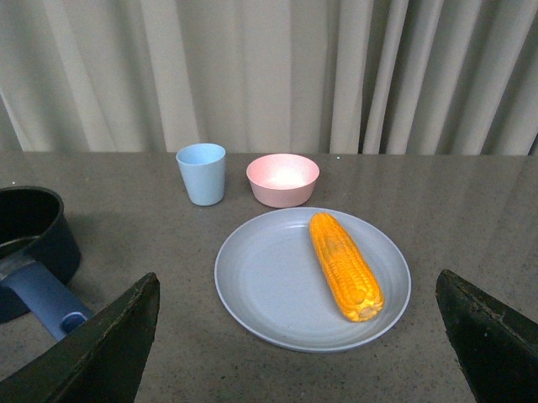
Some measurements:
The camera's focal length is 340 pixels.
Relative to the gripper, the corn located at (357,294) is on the right.
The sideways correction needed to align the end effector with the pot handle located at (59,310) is 18cm left.
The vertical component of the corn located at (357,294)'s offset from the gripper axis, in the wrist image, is 17cm down.
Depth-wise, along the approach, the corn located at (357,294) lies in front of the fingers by 17cm.
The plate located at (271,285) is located 31cm from the end effector's fingertips.
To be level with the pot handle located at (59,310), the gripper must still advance 12cm.
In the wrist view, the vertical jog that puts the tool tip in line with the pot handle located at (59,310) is 14cm down.
